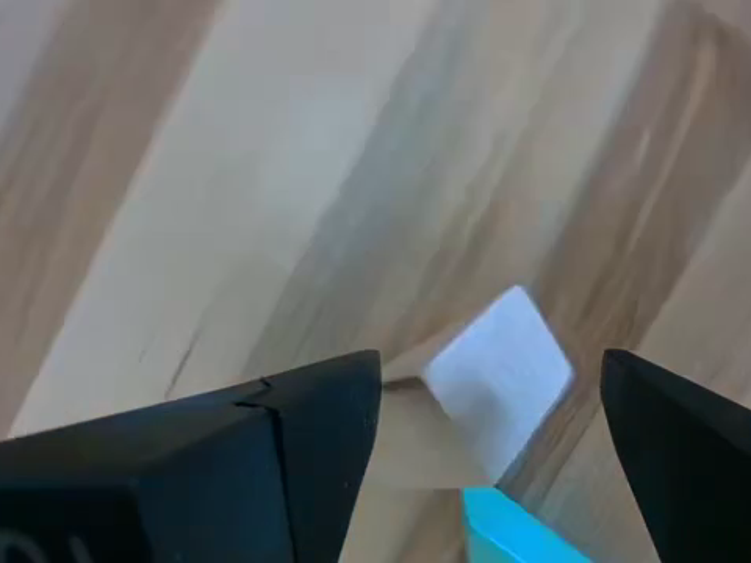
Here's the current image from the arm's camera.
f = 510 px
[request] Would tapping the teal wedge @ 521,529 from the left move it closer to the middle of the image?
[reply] no
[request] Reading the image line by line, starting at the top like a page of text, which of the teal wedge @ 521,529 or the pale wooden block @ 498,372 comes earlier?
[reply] the pale wooden block
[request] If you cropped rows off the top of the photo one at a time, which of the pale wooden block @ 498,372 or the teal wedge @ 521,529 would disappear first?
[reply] the pale wooden block
